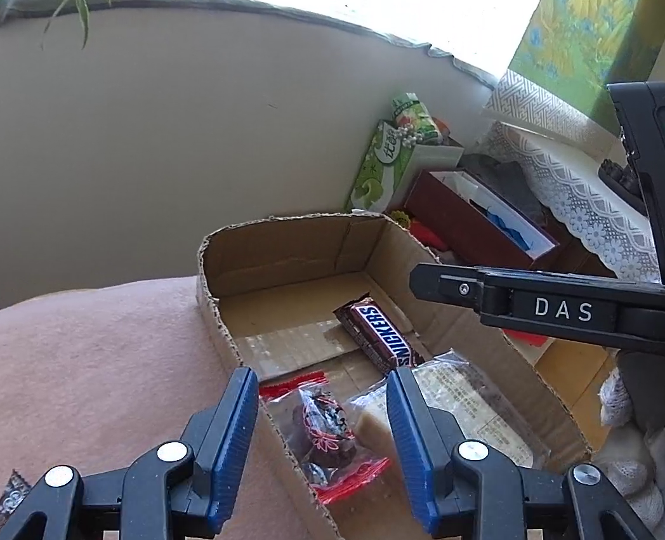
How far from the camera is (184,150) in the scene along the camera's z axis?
61.4 cm

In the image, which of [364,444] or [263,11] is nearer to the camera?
[364,444]

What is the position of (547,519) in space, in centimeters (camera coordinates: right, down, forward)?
(4.6, 5.3, 6.2)

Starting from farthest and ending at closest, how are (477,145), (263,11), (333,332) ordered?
(477,145) → (263,11) → (333,332)

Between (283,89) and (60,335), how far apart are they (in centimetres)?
57.2

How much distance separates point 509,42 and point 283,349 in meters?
1.001

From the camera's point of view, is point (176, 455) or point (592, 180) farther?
point (592, 180)

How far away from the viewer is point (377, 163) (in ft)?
2.774

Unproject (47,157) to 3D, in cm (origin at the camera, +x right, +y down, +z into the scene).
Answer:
(-43.4, -17.5, 46.2)

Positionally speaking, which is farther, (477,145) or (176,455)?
(477,145)

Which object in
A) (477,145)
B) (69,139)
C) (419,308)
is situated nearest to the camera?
(419,308)

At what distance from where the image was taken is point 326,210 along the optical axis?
932mm

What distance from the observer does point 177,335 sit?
0.253 metres

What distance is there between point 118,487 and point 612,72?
1895 millimetres

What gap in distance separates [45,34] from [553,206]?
119.2 centimetres

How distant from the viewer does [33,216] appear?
0.504 metres

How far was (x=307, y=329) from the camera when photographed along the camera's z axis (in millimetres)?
285

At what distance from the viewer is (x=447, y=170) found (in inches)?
34.80

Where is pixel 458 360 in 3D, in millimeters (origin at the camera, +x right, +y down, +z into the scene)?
(85, 60, 247)

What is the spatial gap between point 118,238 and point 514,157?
3.440 feet

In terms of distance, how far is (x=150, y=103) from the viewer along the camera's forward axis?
519 mm

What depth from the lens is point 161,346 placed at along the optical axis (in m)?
0.241

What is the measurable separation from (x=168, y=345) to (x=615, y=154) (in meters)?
2.350
